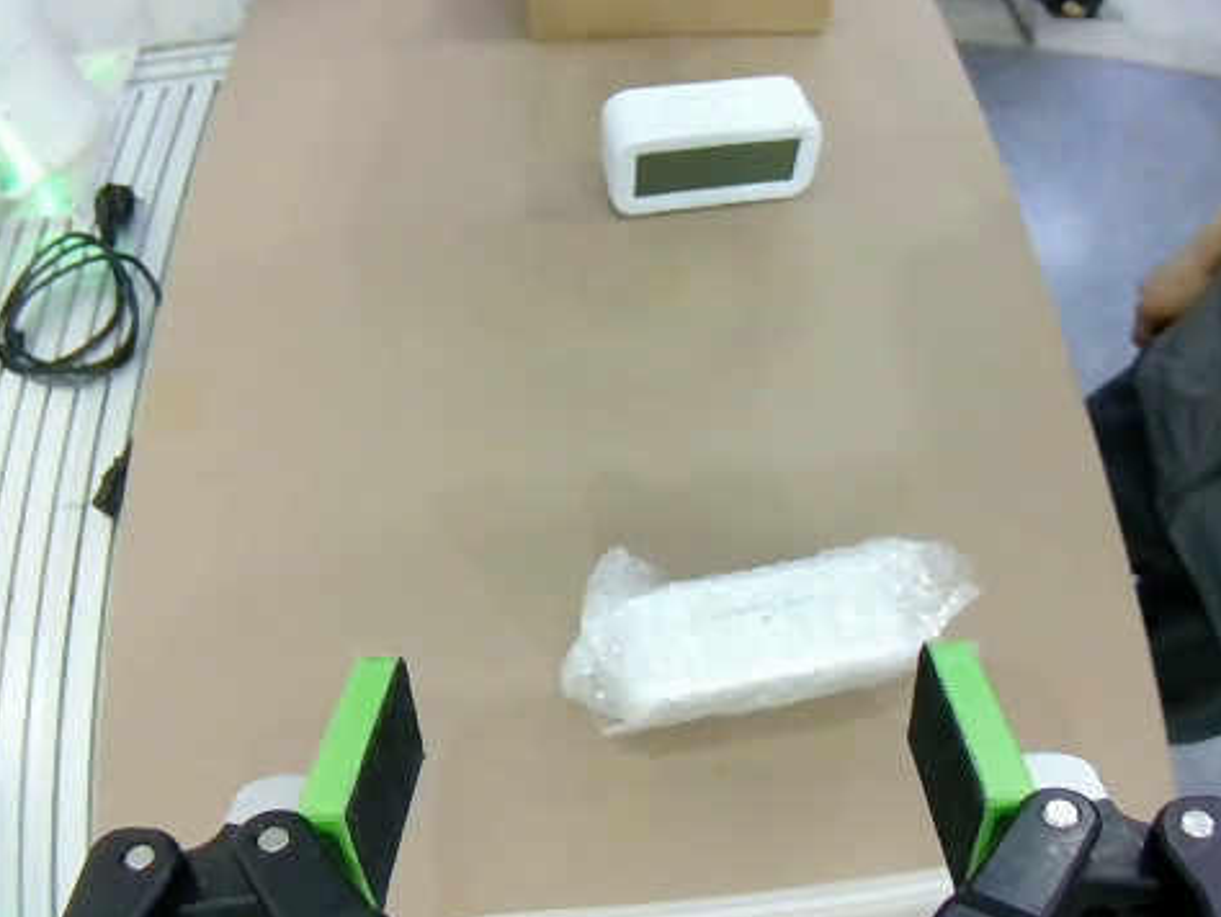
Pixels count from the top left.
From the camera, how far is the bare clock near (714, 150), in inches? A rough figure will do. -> 23 in
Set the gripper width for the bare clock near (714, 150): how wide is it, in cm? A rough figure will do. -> 8 cm
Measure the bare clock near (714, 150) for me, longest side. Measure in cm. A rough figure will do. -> 14 cm
